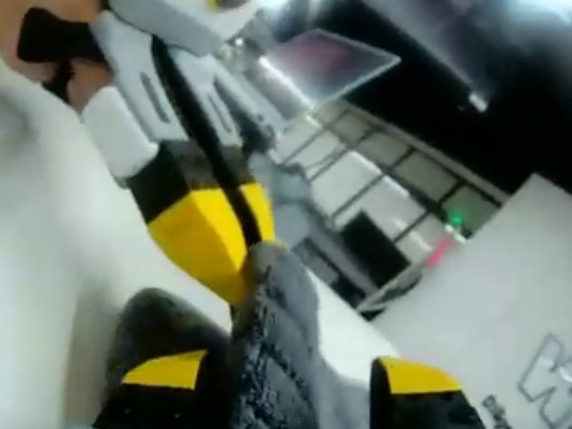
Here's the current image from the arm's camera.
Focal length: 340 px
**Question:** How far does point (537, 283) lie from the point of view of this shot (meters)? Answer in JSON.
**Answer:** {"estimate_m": 2.250}

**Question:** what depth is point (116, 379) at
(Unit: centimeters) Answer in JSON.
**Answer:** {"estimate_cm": 12.9}

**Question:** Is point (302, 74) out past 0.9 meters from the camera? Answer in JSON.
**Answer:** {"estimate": false}

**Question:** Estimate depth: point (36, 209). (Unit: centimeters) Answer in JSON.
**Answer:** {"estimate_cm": 15.3}

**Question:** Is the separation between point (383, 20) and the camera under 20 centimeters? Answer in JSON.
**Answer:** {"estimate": false}

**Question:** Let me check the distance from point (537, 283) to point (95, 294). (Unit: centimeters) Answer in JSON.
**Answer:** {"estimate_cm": 310.5}

